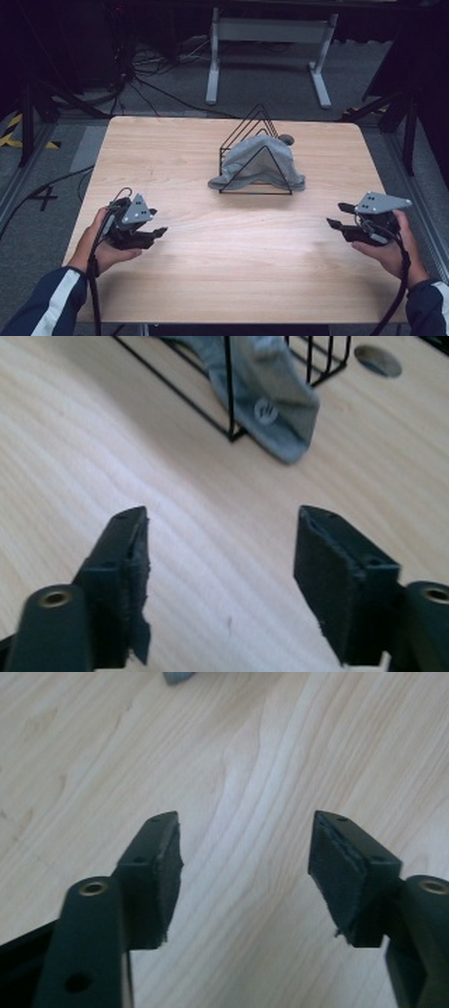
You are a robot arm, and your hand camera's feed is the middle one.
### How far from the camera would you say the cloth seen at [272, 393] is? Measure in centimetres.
23.6 cm.

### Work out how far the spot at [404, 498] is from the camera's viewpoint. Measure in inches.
10.3 in.

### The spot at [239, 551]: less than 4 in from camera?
No.

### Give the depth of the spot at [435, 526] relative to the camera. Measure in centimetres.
25.4 cm.

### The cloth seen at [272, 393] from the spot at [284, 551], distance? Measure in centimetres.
10.3 cm.

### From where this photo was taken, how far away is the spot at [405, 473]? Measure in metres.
0.276 m.

